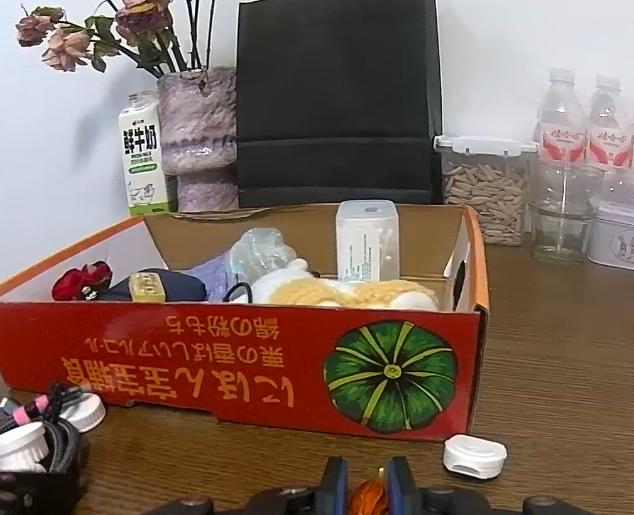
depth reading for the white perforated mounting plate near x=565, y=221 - White perforated mounting plate not found.
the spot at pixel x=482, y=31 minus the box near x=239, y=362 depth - 33.7 centimetres.
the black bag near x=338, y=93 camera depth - 54.7 centimetres.
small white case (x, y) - x=474, y=456
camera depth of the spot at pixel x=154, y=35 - 56.2 centimetres.
